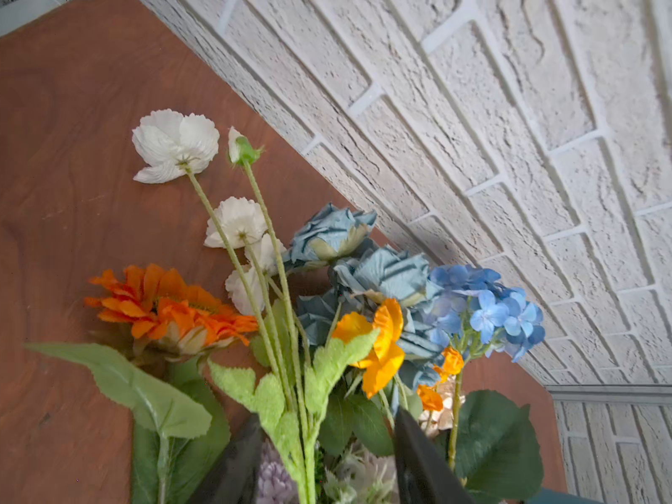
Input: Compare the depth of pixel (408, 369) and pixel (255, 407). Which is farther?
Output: Pixel (408, 369)
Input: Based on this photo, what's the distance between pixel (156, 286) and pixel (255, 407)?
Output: 0.103 m
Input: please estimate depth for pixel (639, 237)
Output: 0.378 m
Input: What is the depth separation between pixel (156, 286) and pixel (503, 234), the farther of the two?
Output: 0.233 m
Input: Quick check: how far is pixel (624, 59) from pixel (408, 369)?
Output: 0.304 m
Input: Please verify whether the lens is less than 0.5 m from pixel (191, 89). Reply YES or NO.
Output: YES
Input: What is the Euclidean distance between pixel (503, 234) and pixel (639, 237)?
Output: 0.155 m
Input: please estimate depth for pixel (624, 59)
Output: 0.249 m
